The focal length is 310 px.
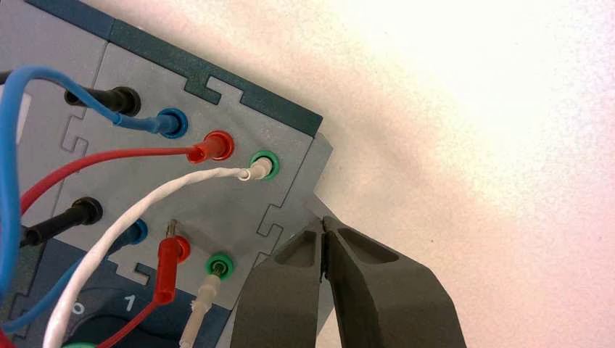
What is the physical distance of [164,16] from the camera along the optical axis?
0.684ft

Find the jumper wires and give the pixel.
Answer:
(157, 193)

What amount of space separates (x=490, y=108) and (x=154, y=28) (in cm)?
24.0

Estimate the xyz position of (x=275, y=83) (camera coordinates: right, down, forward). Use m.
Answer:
(-0.022, -0.062, 0.216)

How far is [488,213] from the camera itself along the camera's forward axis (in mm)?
234

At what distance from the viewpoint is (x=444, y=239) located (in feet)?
0.785

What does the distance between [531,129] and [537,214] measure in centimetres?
6.6

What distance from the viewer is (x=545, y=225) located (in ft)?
0.769

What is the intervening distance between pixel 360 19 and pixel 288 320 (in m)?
0.197

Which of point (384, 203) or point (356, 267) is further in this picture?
point (384, 203)

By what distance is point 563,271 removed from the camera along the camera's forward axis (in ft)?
0.795

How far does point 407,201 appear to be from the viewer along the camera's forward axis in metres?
0.233

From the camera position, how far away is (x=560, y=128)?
0.218 m

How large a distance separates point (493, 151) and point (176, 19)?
0.242 metres

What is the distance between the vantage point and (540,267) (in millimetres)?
242

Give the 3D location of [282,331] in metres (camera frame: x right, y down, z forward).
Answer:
(-0.005, 0.036, 0.069)

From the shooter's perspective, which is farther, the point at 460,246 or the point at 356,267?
the point at 460,246
